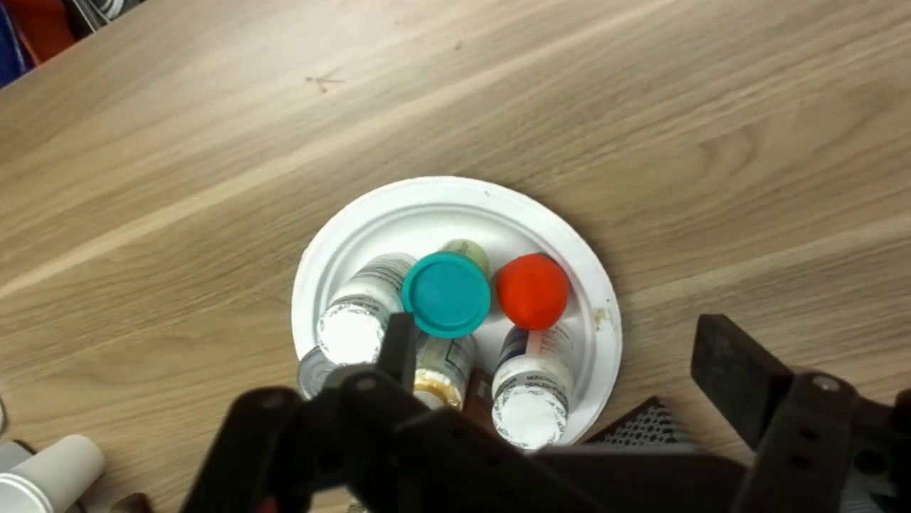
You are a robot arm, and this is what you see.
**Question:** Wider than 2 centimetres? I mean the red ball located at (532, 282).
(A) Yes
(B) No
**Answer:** A

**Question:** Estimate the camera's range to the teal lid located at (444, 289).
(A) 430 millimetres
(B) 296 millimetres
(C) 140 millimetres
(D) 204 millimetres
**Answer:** B

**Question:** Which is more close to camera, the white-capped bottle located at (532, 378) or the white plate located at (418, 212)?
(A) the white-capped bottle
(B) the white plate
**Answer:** A

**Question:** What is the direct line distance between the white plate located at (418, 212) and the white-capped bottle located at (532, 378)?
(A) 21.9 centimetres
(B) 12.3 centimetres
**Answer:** B

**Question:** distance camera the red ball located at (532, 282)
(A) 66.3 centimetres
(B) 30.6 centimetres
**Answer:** B

